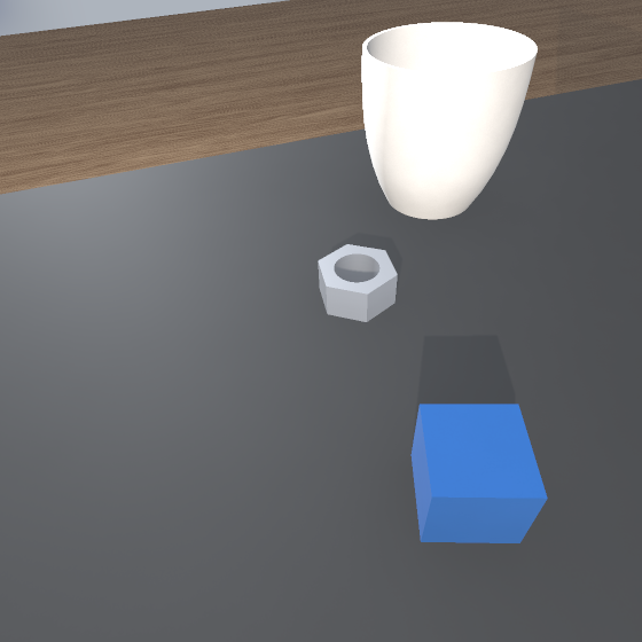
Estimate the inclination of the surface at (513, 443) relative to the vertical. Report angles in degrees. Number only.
90

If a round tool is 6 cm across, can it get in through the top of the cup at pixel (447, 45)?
yep

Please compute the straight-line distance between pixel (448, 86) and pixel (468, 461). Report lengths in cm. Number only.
19

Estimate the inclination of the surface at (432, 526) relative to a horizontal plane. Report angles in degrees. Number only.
90

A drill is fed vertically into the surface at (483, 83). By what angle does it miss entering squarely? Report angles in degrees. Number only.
89

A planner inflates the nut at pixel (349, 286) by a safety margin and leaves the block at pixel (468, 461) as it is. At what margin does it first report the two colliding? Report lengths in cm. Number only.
8

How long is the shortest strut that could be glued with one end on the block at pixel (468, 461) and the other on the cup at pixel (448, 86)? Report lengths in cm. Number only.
16

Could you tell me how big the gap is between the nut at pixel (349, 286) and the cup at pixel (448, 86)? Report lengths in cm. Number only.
6

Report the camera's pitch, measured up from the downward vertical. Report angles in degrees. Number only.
46

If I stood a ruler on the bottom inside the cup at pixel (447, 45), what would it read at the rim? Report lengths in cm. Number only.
9

